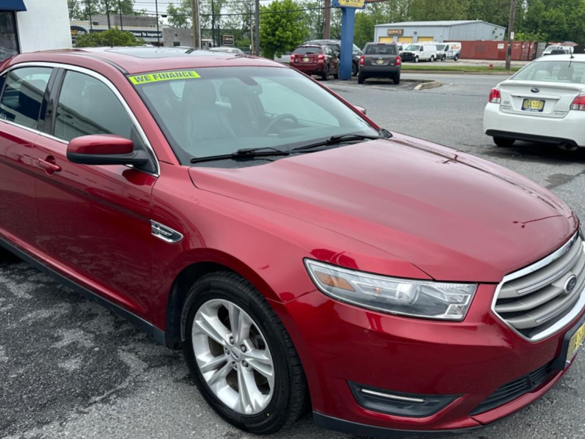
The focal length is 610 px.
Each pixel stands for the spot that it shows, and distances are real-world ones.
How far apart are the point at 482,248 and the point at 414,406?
0.66 metres

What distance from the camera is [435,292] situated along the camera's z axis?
2.20 metres

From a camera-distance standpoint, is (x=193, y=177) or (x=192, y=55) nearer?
(x=193, y=177)

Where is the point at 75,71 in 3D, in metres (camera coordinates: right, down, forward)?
(-1.27, -0.86, 3.58)

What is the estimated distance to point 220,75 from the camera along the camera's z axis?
358 cm

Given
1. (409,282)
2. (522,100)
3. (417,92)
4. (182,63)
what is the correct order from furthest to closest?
(417,92)
(522,100)
(182,63)
(409,282)

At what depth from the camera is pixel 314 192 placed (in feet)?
8.67

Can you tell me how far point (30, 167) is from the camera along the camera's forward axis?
366cm

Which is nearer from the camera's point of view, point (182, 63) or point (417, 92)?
point (182, 63)

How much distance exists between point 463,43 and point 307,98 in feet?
253

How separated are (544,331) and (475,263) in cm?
44

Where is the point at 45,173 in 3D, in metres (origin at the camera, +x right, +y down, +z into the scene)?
(-1.44, -0.27, 3.54)

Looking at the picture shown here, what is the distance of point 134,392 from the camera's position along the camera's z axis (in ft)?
10.1

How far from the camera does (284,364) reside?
2.40m

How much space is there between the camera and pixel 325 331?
7.33 ft

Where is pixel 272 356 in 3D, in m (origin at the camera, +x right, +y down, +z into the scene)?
(-0.08, 0.56, 2.45)

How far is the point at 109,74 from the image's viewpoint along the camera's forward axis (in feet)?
11.0

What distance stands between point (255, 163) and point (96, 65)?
1.20 m

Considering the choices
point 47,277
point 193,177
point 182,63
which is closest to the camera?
point 193,177

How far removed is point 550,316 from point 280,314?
108cm

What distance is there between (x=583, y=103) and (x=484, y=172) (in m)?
6.08

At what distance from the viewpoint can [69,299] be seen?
4.16 meters

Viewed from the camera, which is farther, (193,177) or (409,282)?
(193,177)
